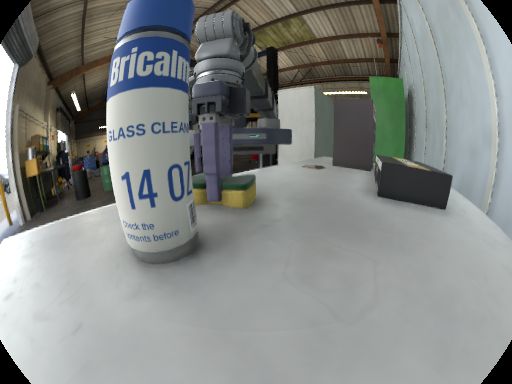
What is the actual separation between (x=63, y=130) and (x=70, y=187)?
156.02 inches

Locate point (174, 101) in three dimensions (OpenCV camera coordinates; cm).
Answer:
(-5.3, -5.9, 9.7)

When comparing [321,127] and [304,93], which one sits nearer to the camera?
[304,93]

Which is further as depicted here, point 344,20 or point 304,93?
point 344,20

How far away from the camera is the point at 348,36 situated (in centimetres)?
385.5

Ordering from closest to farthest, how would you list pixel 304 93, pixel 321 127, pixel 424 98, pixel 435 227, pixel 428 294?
1. pixel 428 294
2. pixel 435 227
3. pixel 424 98
4. pixel 304 93
5. pixel 321 127

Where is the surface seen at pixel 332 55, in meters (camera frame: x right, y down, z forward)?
(3.100, -5.530, 5.260)

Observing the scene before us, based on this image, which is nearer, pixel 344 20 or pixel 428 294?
pixel 428 294

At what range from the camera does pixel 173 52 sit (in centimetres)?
8.4

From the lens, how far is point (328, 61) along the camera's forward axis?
222.87 inches

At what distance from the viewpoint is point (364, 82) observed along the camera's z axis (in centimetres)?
593.9

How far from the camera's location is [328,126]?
7.254 ft

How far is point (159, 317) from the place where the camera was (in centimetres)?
6.9

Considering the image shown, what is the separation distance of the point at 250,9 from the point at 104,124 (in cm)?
1373.6

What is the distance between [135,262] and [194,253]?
0.05 metres

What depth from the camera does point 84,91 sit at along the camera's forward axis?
5142 millimetres

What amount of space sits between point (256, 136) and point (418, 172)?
2.585 ft

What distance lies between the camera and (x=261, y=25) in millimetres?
4470

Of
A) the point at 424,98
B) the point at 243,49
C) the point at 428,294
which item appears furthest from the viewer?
the point at 424,98

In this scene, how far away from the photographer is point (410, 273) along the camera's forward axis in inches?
3.42

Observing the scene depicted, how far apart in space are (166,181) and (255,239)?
8.9 centimetres

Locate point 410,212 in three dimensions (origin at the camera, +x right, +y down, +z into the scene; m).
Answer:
(0.221, 0.029, 0.186)

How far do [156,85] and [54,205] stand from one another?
5.27 m
